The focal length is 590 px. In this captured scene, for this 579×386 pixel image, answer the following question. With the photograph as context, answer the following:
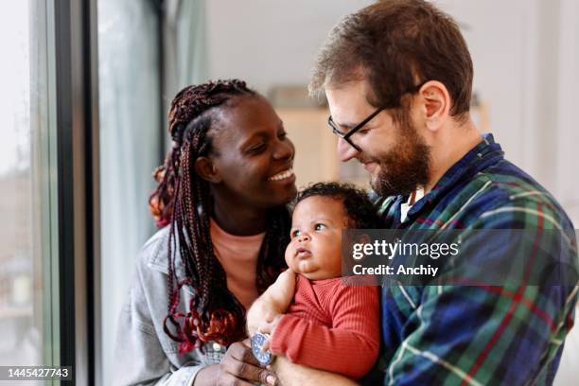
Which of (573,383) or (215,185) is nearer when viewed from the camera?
(215,185)

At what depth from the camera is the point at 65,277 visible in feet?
4.78

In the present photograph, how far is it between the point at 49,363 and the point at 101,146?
2.53 ft

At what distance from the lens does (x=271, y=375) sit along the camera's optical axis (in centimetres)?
119

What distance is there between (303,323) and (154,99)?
7.93 ft

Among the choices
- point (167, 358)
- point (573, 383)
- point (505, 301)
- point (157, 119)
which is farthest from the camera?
point (157, 119)

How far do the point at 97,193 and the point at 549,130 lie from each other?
147 inches

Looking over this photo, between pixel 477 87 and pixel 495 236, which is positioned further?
pixel 477 87

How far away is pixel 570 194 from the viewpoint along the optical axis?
4.15 m

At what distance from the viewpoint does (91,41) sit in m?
1.49

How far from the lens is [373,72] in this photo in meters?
1.06

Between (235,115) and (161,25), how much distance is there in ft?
7.10

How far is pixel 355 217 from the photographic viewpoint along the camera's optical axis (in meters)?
1.24

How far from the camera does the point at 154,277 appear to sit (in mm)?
1427

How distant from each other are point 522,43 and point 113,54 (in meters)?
3.37

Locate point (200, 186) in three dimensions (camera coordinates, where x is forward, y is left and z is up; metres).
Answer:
(1.48, 0.22, 0.02)

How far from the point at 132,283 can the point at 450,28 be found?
0.94m

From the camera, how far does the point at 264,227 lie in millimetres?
1476

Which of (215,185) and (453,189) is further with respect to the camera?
(215,185)

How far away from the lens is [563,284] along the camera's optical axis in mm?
956

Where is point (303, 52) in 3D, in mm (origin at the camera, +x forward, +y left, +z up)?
(4570, -106, 1085)

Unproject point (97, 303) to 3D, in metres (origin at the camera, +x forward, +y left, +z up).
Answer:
(1.58, 0.51, -0.29)

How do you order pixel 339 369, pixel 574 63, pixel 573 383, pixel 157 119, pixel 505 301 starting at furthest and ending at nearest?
pixel 574 63
pixel 157 119
pixel 573 383
pixel 339 369
pixel 505 301
